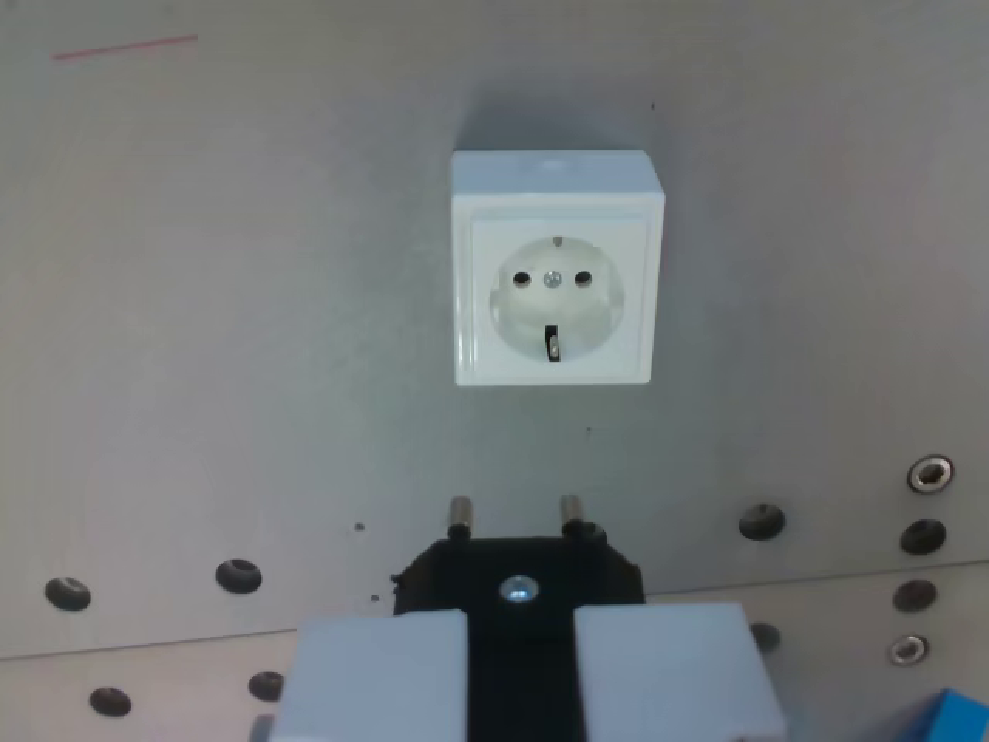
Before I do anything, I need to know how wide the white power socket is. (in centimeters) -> 5.9 cm
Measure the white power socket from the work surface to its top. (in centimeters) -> 5.1 cm
